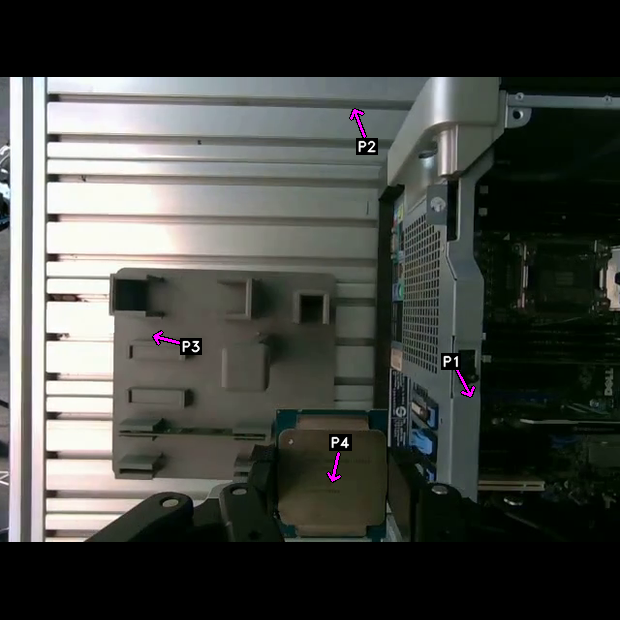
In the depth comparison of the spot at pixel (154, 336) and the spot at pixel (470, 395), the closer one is the spot at pixel (470, 395).
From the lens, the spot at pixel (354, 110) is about 14.9 inches away.
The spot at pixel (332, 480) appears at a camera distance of 5.7 inches.
